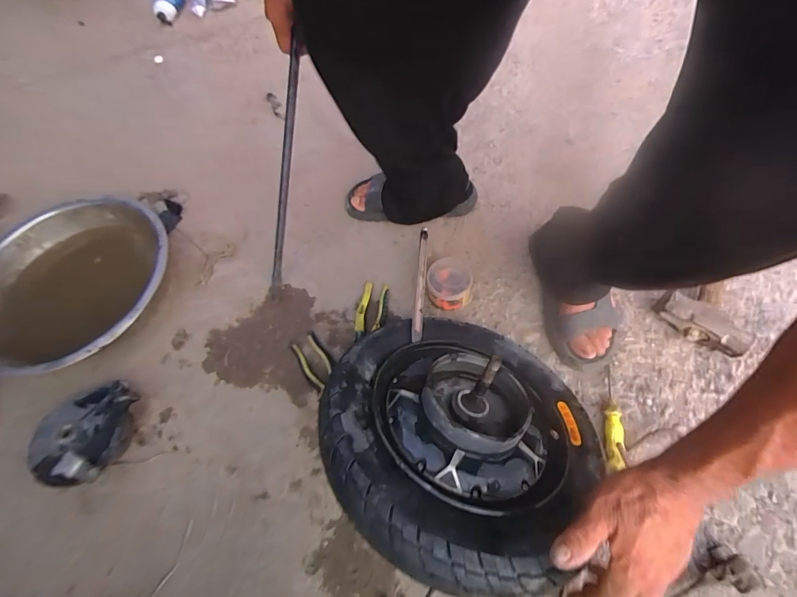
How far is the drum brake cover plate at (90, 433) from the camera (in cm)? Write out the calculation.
Endpoints: (35, 479), (135, 392)
Real size ≈ 22.0 cm
Apparent size = √((135 − 35)² + (479 − 392)²) = 133 px
Focal length ≈ 370 px
Depth = focal length × real size ÷ apparent size = 370 × 22.0 ÷ 133 = 61.2 cm
